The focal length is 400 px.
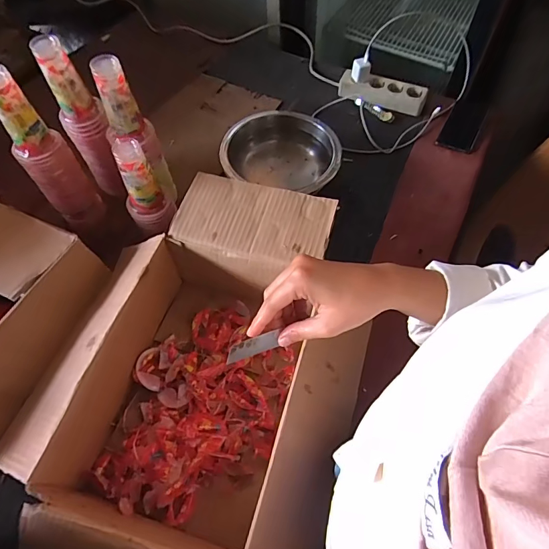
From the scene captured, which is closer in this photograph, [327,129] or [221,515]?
[221,515]

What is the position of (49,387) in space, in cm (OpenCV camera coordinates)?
(-29.0, 14.6, 52.8)

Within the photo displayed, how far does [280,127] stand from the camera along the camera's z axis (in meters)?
0.801

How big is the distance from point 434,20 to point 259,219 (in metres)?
0.991

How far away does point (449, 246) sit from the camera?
27.92 inches

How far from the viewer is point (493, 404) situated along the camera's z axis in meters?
0.210

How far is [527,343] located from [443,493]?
90 mm

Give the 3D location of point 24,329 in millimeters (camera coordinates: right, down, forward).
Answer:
(-329, 72, 539)

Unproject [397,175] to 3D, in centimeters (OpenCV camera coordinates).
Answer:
(25.4, -20.5, 81.2)

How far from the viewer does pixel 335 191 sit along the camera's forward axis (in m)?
0.784

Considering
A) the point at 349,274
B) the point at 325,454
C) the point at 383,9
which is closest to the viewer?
the point at 349,274

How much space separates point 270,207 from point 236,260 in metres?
0.093

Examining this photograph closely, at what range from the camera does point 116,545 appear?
1.327ft

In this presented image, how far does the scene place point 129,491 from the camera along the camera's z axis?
1.694 ft

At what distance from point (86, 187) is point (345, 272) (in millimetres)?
550

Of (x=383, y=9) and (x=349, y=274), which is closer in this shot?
(x=349, y=274)

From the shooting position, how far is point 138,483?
0.521 meters

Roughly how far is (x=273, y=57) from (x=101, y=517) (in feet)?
3.324

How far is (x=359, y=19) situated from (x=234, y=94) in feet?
1.691

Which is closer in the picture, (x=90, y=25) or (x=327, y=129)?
(x=327, y=129)

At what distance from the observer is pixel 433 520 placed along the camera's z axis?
0.657ft

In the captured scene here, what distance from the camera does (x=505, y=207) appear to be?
38.60 inches

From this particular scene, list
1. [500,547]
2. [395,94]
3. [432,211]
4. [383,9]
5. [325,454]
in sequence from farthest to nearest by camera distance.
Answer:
[383,9] > [395,94] > [432,211] > [325,454] > [500,547]
